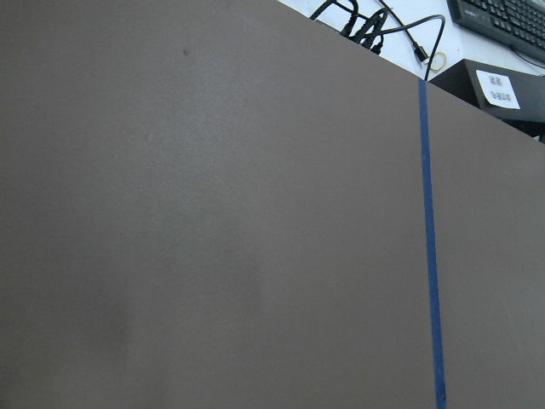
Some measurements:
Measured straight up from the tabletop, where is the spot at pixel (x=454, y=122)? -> approximately 0.000 m
